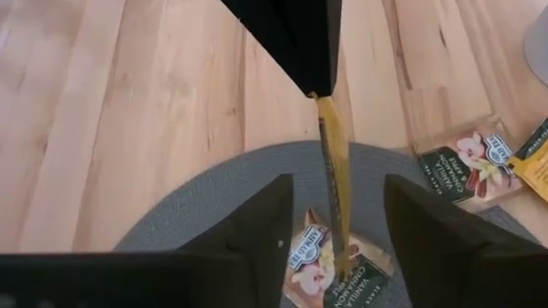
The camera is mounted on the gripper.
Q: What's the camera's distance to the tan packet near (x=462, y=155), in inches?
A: 9.5 inches.
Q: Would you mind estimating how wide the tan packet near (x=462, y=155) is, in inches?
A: 2.6 inches.
